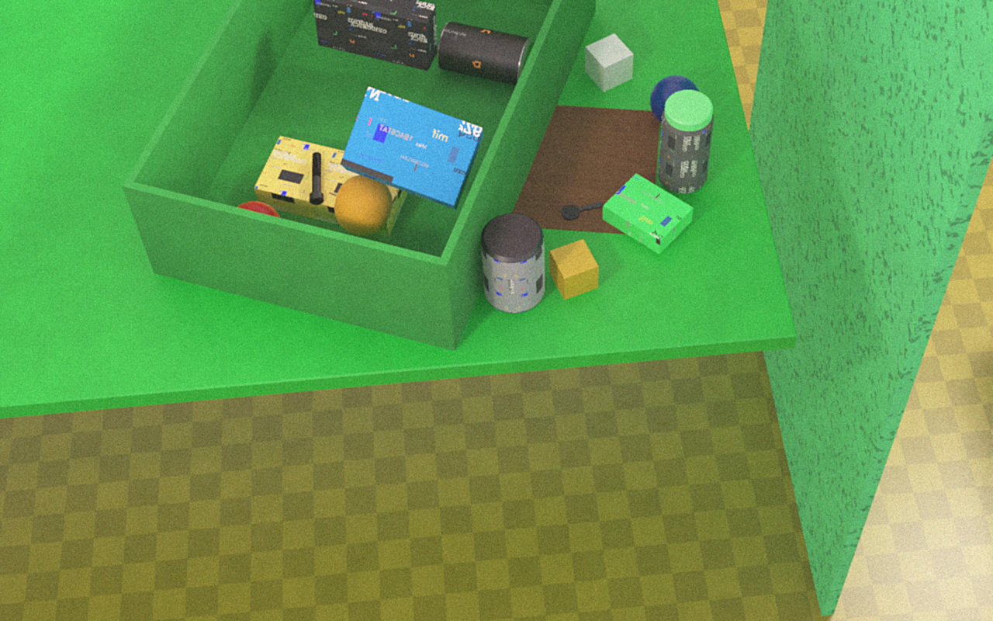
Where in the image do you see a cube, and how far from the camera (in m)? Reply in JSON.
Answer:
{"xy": [573, 269], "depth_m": 1.846}

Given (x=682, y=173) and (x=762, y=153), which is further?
(x=762, y=153)

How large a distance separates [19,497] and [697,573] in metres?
1.18

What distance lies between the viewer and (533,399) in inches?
108.59

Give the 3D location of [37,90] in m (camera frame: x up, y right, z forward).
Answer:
(0.303, -0.631, 2.111)

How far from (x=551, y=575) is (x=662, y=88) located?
934 mm

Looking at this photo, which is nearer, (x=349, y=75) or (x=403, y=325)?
(x=403, y=325)

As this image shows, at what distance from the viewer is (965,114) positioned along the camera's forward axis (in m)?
1.58

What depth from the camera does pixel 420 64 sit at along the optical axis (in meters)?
2.03

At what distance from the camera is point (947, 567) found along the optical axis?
2.54m

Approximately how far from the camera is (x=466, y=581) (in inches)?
100.69

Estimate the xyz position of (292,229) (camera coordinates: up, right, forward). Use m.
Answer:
(0.092, -0.232, 1.740)

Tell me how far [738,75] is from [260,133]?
1432mm

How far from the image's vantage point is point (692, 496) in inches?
103.71

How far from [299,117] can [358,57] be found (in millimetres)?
132

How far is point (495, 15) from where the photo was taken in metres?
2.16

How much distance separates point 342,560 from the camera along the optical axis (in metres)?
2.59

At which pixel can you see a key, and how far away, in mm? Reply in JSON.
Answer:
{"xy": [576, 210], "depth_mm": 1949}
